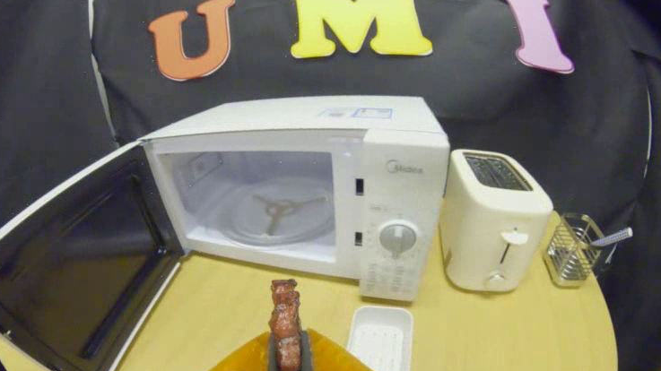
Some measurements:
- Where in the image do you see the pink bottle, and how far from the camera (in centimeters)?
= not in view
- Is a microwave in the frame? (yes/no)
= yes
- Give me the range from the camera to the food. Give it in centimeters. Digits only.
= 11.6
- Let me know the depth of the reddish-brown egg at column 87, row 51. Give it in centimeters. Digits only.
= reddish-brown egg not found
